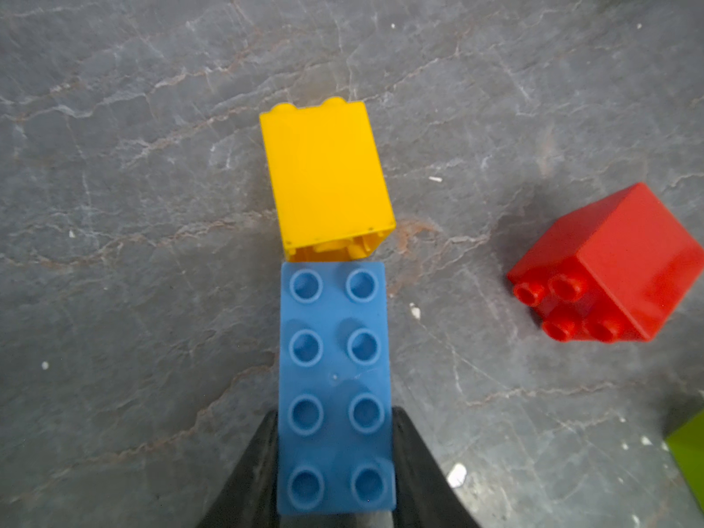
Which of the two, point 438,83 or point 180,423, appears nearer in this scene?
point 180,423

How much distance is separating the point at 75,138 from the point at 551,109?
0.201 meters

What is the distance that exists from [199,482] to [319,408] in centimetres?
5.0

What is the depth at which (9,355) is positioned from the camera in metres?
0.085

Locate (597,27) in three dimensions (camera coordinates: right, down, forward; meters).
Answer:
(0.126, -0.114, 0.162)

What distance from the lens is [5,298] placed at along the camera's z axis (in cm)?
8.8

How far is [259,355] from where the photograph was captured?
0.099m

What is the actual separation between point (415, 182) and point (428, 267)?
3.4 cm

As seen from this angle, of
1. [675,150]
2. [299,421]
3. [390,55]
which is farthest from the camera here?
[675,150]

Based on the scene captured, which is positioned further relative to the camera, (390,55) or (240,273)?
(390,55)

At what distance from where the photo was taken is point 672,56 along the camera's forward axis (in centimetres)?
16.8

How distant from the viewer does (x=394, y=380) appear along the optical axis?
0.107 m

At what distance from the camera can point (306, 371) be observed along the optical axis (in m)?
0.080

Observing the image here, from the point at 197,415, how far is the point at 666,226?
0.532 feet

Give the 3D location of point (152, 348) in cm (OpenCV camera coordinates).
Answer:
(-6.6, 2.6, 9.3)

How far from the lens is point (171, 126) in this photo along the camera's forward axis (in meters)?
0.109

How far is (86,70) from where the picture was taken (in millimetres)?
107

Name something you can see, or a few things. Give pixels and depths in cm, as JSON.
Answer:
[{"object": "blue brick", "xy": [333, 365], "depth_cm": 8.1}, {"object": "red brick", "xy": [608, 265], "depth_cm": 9.5}, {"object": "yellow brick", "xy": [324, 177], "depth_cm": 8.3}]
